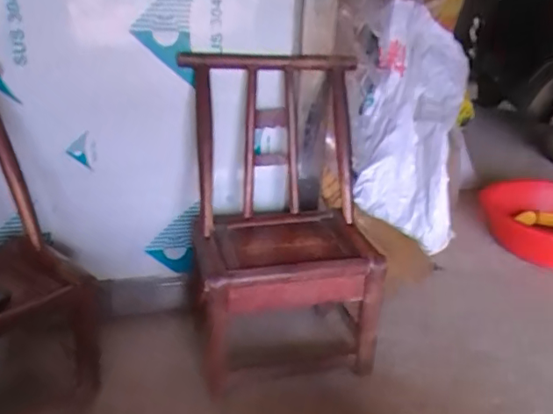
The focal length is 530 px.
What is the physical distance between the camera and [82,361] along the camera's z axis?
1.134m

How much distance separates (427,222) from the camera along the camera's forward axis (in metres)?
1.670

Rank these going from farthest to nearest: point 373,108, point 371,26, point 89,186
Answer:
point 373,108
point 371,26
point 89,186

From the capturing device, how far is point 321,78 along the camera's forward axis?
1.101m

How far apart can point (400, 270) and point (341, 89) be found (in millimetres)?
659

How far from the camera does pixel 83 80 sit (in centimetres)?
118.2

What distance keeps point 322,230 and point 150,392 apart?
497mm

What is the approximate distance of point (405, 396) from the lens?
3.704 ft

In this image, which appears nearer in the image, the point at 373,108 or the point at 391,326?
the point at 391,326

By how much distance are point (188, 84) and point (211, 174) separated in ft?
0.696

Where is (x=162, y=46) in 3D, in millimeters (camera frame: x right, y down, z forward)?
(-221, -313, 1032)

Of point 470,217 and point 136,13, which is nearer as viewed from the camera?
point 136,13

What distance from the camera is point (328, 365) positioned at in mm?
1192

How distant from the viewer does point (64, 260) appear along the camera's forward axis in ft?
3.295

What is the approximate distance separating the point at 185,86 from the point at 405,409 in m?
0.787

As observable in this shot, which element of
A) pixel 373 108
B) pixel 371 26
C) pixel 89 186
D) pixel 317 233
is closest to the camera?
pixel 317 233

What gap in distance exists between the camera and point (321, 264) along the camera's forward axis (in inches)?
40.34

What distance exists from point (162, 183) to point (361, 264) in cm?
48.6

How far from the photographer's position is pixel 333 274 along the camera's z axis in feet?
3.493

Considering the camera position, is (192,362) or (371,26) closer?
(192,362)

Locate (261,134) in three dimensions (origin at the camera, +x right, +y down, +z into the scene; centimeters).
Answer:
(-3.4, -16.1, 118.5)

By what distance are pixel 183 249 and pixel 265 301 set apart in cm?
29.7

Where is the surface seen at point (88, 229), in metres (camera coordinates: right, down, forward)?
(-0.447, 0.053, 1.264)
